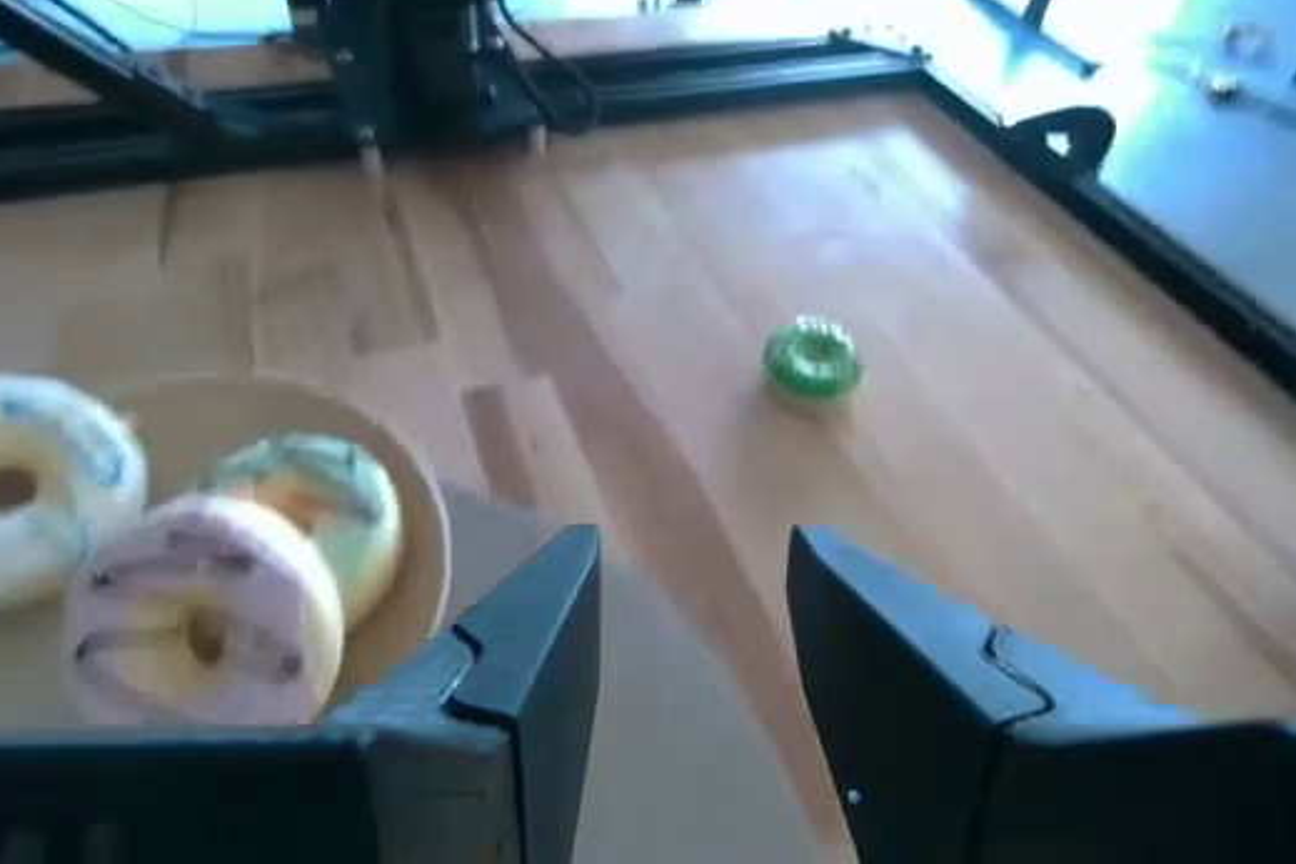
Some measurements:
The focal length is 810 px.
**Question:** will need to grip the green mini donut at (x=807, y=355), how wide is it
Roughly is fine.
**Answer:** Side to side, the width of the green mini donut at (x=807, y=355) is about 46 mm.

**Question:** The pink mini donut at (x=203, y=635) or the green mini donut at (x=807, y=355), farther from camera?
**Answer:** Ranking the pink mini donut at (x=203, y=635) and the green mini donut at (x=807, y=355) by depth, the farther comes out as the green mini donut.

